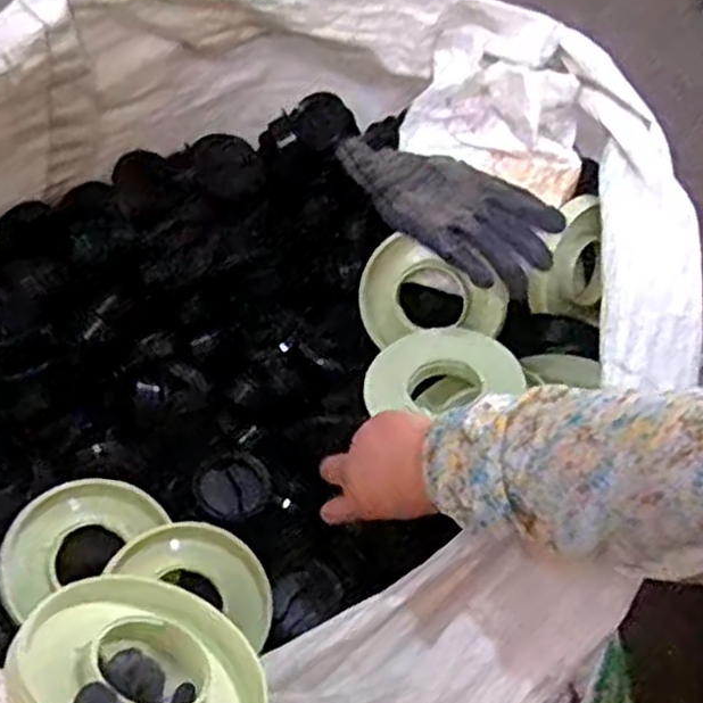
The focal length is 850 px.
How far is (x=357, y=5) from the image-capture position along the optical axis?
73.2cm

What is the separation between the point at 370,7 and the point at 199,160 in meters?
0.241

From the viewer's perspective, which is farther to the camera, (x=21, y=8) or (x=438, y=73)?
(x=438, y=73)

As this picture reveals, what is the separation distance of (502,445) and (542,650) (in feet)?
0.488

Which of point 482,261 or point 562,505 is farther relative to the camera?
point 482,261

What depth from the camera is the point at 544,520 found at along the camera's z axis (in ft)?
1.591

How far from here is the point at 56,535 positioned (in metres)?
0.661

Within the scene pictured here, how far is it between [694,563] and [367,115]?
651 mm

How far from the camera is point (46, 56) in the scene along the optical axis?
66.1 cm

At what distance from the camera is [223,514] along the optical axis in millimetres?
740

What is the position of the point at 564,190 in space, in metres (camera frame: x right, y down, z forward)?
(0.196, -0.148, 0.781)

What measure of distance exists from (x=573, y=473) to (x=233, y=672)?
0.732ft

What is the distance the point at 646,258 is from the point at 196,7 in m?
0.402

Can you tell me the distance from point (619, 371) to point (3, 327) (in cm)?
49.9

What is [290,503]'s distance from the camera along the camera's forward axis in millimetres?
746

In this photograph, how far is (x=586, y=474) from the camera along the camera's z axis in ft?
1.433

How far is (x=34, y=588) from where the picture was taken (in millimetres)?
639

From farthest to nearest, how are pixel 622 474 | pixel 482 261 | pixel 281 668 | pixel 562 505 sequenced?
pixel 482 261 > pixel 281 668 > pixel 562 505 > pixel 622 474

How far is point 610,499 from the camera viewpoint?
42.6 cm

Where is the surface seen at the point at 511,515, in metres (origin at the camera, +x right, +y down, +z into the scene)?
(0.093, 0.096, 0.488)

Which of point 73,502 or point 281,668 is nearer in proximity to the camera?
point 281,668

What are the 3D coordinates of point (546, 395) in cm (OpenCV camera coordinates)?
(11.6, 2.6, 49.8)

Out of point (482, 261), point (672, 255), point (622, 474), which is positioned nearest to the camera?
point (622, 474)
